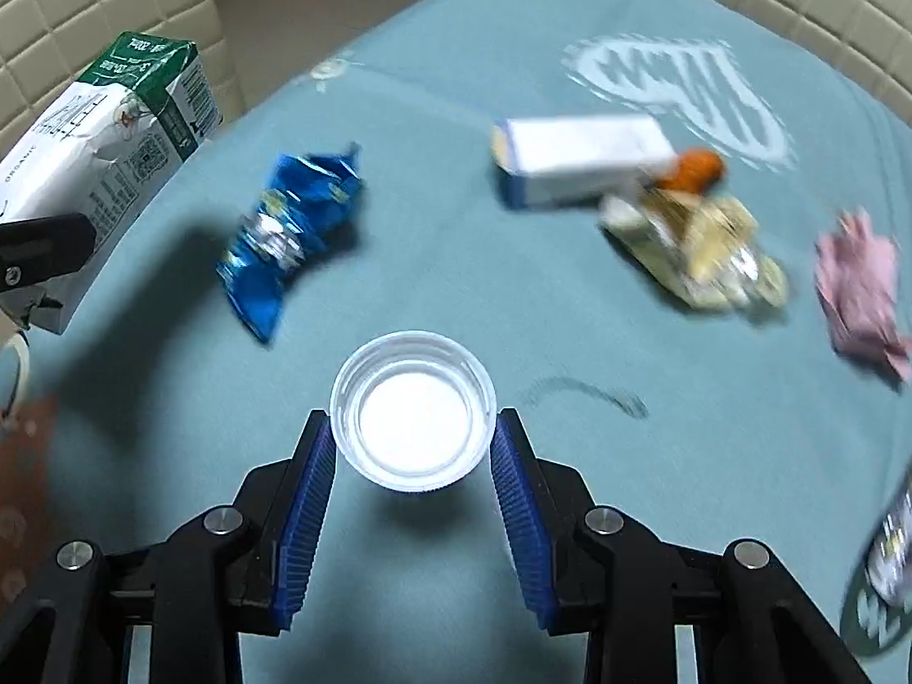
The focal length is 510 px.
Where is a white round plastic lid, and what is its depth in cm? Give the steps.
Pixel: (414, 404)
Opposite edges: (330, 411), (495, 411)
Apparent size = 495 − 330 = 165 px
Physical size ≈ 4.1 cm
Depth = focal length × physical size / apparent size = 510 × 4.1 / 165 = 12.7 cm
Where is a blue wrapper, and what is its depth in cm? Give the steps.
Pixel: (310, 197)
Opposite edges: (238, 316), (333, 155)
Apparent size = √((333 − 238)² + (316 − 155)²) = 187 px
Physical size ≈ 7.6 cm
Depth = focal length × physical size / apparent size = 510 × 7.6 / 187 = 20.7 cm
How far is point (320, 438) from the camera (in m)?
0.107
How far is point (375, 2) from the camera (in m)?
1.780
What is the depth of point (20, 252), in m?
0.106
